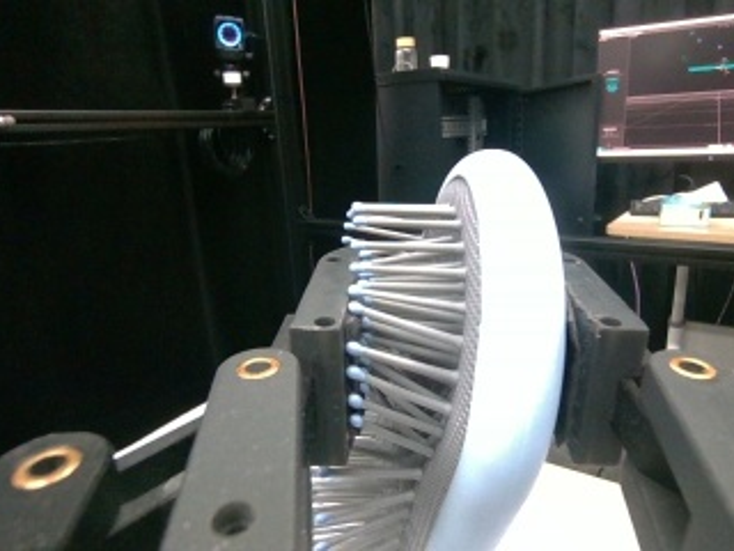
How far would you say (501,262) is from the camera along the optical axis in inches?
2.99

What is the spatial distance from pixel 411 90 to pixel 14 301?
1.108 m

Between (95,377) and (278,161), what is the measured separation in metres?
0.699

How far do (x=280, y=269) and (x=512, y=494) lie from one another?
1.456m

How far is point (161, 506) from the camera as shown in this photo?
0.062 metres

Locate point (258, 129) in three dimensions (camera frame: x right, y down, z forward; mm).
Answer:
(-301, -407, 1406)

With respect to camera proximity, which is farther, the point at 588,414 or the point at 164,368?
the point at 164,368

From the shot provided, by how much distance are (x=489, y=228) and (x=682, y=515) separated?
47mm

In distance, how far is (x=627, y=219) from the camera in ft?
3.860

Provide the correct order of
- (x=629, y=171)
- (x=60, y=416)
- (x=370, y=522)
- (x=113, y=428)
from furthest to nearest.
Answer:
(x=629, y=171) → (x=113, y=428) → (x=60, y=416) → (x=370, y=522)

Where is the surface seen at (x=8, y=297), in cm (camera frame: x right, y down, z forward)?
(-69.4, 4.2, 100.6)

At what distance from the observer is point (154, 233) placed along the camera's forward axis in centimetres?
123.4

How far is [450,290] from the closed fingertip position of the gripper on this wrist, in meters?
0.021

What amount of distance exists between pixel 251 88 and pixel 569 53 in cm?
122.8

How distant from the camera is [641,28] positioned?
1.257 metres

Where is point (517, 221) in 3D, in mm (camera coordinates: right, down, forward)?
(25, -9, 79)

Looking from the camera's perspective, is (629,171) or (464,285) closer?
(464,285)

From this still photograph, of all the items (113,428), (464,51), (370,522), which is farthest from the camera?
(464,51)

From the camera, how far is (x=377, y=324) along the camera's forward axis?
0.087 m

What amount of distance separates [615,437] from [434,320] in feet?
0.114

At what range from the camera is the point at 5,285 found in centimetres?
100.1

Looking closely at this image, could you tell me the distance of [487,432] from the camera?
0.071m

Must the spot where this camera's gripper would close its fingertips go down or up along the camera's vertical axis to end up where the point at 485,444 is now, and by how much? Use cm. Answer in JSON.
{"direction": "down", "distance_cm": 2.1}

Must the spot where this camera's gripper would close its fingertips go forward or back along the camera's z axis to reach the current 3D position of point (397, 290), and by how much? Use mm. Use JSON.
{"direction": "back", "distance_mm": 18}

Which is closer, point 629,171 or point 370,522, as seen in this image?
point 370,522

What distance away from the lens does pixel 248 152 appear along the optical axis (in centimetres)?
140.4

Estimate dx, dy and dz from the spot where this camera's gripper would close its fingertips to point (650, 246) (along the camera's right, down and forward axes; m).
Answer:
(0.532, -0.060, 0.810)
